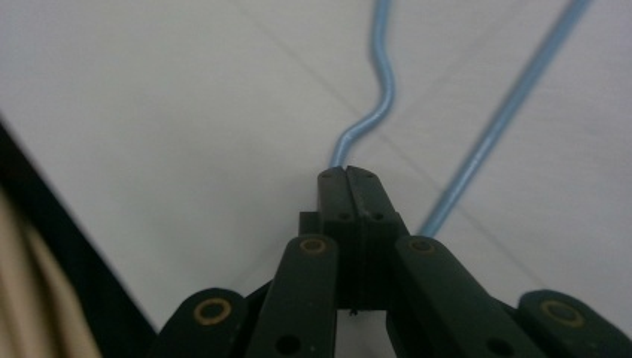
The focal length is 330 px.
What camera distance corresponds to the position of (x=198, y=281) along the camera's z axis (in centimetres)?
12.0

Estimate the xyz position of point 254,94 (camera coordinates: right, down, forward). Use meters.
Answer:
(-0.023, -0.032, 0.124)

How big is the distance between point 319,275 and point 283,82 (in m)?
0.08

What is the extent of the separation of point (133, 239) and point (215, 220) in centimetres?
3.6

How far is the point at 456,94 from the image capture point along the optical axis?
11.0cm

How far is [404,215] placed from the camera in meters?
0.11

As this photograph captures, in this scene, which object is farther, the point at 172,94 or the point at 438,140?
the point at 172,94

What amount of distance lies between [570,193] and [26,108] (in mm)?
216

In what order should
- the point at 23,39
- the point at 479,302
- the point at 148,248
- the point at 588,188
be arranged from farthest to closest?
1. the point at 23,39
2. the point at 148,248
3. the point at 588,188
4. the point at 479,302

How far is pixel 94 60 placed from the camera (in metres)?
0.14

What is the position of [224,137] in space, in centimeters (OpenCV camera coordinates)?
(-3.5, -1.6, 12.4)

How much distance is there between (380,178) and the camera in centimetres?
11.2

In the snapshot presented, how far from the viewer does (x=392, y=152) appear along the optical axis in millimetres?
112

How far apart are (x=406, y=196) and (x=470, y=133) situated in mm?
30

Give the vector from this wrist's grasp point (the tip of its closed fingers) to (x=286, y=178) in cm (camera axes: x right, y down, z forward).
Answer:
(-1.9, -0.7, 0.6)

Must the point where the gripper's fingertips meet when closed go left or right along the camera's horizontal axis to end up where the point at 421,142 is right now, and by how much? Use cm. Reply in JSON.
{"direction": "right", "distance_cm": 2.7}

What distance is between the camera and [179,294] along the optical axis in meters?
0.12

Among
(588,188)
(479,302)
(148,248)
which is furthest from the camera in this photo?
(148,248)

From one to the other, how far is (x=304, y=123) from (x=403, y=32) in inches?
1.89

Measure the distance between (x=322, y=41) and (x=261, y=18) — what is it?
2.7 cm

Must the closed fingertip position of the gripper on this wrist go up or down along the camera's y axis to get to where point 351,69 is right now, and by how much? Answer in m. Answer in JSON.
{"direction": "up", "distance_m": 0.046}

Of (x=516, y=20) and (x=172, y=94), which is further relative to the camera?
(x=172, y=94)

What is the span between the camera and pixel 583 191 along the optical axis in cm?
10.0

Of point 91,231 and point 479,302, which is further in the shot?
point 91,231

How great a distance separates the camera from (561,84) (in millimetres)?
105

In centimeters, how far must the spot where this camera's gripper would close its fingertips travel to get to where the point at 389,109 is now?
3.5

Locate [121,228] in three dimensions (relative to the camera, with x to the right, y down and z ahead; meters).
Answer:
(-0.077, 0.020, 0.128)
